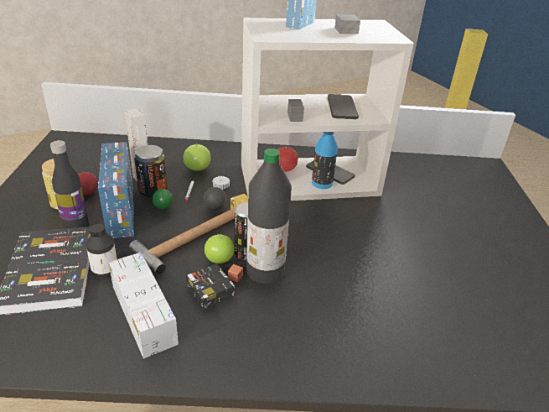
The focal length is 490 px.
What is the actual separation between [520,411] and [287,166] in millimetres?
832

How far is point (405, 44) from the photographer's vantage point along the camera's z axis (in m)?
1.15

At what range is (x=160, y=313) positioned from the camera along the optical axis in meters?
0.91

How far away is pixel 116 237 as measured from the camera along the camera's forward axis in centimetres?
119.3

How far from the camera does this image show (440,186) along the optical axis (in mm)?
1460

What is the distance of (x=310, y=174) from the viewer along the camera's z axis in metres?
1.45

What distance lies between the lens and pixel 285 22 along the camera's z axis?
4.048 ft

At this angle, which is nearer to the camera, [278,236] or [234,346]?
[234,346]

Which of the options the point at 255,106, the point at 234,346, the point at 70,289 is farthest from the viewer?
the point at 255,106

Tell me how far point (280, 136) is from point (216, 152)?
0.748 feet

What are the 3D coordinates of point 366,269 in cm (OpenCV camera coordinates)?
(21.7, 15.0, 114.5)

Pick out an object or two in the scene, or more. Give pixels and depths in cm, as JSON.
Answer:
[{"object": "bottle", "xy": [68, 190], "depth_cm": 112.9}, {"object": "box", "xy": [116, 190], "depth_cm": 111.6}, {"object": "phone", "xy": [342, 106], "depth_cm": 132.0}, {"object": "jar", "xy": [150, 169], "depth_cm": 128.5}]

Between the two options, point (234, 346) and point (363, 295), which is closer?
point (234, 346)

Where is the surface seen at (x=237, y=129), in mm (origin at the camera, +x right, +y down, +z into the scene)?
(-123, -256, 1628)

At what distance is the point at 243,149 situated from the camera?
1.42m

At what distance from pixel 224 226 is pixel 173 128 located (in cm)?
53.4

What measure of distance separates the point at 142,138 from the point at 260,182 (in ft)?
1.65

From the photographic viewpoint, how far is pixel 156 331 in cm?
89.6
